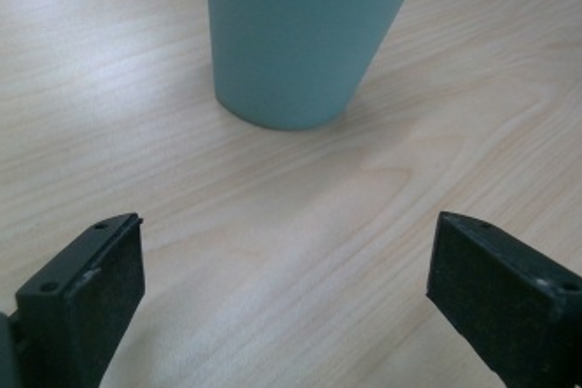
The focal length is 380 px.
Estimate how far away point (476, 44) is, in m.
0.245
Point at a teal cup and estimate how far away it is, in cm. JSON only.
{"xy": [294, 48], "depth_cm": 13.7}
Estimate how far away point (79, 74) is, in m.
0.181
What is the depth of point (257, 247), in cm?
14.0
